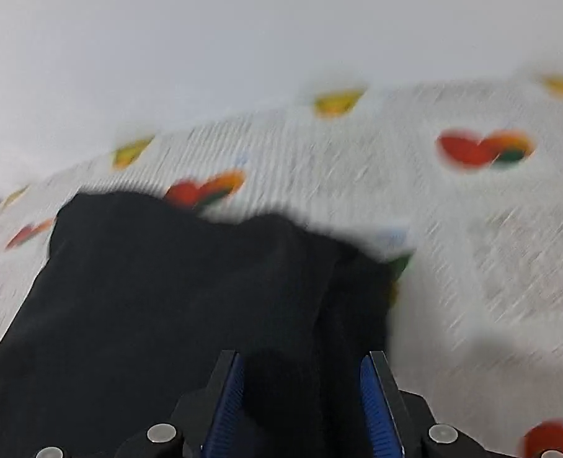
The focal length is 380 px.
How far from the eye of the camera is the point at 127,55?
36.9cm

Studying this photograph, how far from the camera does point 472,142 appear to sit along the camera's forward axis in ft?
0.96

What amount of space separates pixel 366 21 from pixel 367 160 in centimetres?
14.6

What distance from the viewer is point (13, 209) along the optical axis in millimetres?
471

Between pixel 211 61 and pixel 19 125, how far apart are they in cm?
29.2

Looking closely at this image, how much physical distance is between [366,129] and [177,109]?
213mm

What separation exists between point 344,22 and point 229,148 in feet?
0.55

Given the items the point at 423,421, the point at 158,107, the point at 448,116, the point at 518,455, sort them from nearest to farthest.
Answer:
the point at 423,421 → the point at 518,455 → the point at 448,116 → the point at 158,107

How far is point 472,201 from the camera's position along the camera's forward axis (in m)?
0.25

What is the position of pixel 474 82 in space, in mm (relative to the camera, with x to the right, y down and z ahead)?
(199, -158, 353)

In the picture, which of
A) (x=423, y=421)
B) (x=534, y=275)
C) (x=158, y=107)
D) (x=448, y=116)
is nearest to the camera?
(x=423, y=421)

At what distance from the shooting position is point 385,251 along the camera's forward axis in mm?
241

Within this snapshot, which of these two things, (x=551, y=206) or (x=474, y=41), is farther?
(x=474, y=41)

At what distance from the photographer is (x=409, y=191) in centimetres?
27.2

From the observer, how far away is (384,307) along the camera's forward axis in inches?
8.27

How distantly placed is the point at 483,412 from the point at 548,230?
0.437 ft

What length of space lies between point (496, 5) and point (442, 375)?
344 millimetres

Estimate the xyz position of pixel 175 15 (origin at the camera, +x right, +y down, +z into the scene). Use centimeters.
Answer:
(-10.7, -21.5, 33.7)

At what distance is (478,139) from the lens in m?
0.29

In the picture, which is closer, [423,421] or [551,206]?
[423,421]

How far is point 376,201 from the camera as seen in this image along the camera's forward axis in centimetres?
27.4

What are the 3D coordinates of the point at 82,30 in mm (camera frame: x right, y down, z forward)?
(-216, -220, 344)

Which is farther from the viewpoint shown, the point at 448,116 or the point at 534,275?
the point at 448,116
